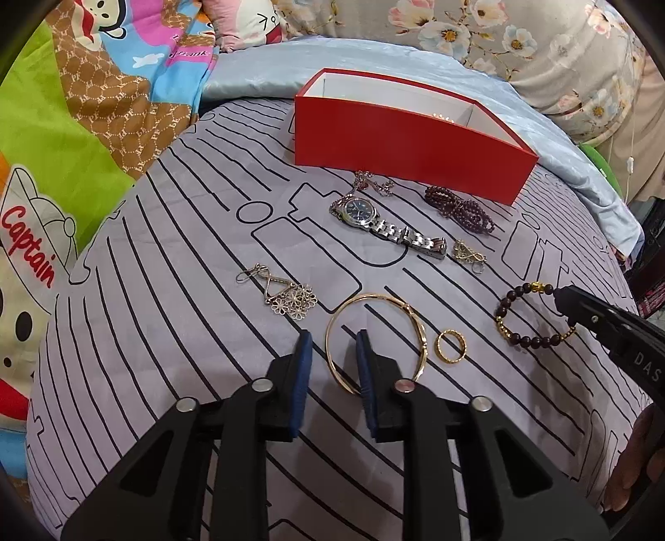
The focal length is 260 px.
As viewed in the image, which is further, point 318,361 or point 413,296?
point 413,296

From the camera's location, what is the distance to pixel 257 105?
0.306m

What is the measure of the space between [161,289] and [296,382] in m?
0.108

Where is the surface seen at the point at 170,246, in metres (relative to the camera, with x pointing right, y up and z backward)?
(-0.110, 0.016, -0.148)

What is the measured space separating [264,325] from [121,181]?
285 mm

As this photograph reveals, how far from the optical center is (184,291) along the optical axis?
0.133 metres

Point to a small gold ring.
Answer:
(450, 346)

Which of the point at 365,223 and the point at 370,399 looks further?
the point at 365,223

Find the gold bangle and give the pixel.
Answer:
(376,339)

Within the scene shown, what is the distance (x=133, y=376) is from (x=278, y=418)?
10.0cm

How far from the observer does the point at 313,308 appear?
138 millimetres

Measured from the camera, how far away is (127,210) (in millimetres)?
164

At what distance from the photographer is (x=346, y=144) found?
19.4cm

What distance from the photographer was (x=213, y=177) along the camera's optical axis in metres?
0.194

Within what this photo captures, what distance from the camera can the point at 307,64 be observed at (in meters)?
0.377

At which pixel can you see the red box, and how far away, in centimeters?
(411, 151), 19.2 centimeters

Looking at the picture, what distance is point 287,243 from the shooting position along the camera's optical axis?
0.528ft

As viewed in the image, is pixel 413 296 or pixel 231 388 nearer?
pixel 231 388

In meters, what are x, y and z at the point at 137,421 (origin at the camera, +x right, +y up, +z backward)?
(-0.102, -0.079, -0.086)

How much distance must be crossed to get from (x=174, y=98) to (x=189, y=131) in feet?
0.367
